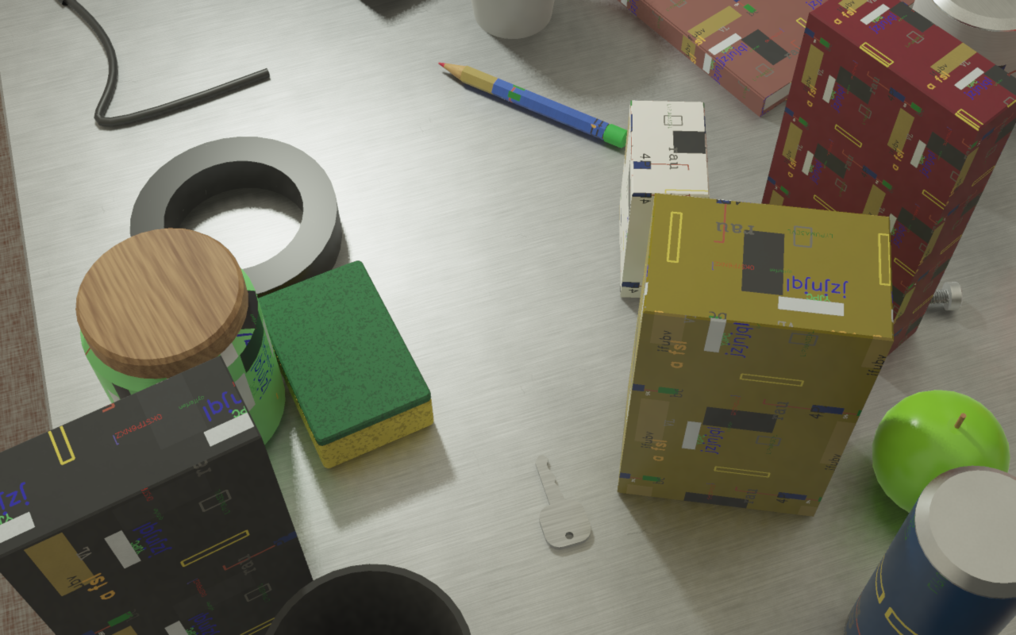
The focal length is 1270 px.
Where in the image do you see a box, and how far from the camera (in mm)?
[657,167], 621 mm

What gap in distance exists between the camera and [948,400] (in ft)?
1.929

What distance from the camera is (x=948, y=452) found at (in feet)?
1.877

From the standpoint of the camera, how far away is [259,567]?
20.73 inches

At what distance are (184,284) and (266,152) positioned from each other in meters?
0.170

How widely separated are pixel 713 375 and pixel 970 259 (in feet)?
0.831

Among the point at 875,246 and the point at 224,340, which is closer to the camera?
the point at 875,246

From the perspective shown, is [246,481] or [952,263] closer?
[246,481]

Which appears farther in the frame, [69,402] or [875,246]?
[69,402]

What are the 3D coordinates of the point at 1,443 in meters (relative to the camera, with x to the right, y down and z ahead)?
(-0.623, 0.155, 1.559)

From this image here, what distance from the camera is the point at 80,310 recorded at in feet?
1.828

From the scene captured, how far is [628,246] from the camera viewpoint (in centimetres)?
64.8

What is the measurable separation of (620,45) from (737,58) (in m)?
0.075

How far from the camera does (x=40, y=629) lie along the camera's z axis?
56.19 inches

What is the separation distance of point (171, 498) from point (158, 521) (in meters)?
0.013

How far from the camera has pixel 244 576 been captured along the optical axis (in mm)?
526

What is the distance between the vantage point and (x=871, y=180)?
0.575 meters

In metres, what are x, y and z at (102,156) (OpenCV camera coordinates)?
(-0.239, -0.095, 0.746)
